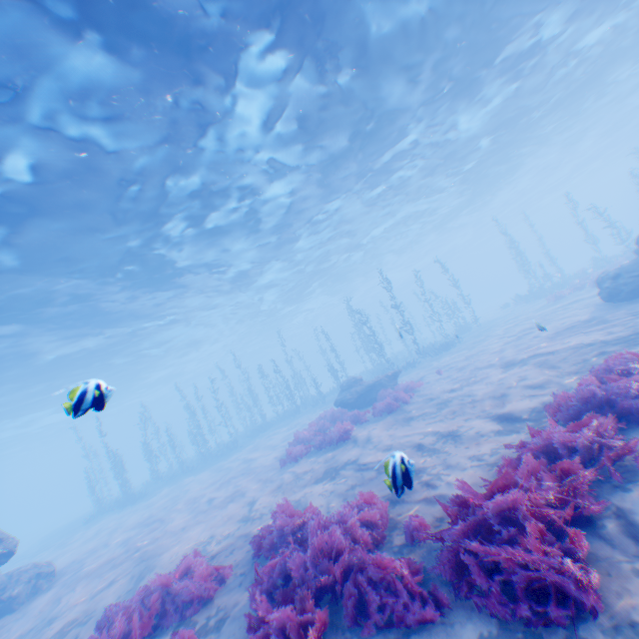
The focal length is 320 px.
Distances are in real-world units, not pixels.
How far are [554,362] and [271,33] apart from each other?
1323 cm

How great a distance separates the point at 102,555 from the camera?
13.0 meters

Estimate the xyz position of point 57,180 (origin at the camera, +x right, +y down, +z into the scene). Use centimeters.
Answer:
(-911, -484, 1110)

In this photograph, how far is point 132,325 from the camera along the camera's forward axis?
85.6 ft

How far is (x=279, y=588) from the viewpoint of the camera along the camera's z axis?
472 centimetres

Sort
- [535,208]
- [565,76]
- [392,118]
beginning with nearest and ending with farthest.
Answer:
[392,118], [565,76], [535,208]

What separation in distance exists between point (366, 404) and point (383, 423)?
501 cm

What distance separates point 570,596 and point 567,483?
152cm

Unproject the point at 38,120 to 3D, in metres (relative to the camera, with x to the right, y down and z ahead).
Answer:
(-8.02, -5.68, 9.12)

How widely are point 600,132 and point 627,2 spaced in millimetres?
24726

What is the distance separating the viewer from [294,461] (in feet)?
42.9

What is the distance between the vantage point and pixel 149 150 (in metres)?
11.6

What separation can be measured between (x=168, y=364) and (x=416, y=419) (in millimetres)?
42127

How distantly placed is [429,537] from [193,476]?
23041mm

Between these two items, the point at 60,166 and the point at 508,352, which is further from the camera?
the point at 508,352

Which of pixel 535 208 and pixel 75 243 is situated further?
pixel 535 208

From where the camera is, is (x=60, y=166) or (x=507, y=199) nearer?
(x=60, y=166)

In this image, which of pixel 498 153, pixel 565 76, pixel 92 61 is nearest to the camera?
pixel 92 61

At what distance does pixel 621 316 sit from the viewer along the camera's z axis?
436 inches

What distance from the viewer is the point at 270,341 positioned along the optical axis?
6794 cm

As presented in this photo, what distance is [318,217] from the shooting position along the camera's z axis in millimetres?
23000

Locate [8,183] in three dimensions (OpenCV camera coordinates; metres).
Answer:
(-10.14, -4.44, 10.41)

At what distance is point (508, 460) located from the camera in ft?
16.4
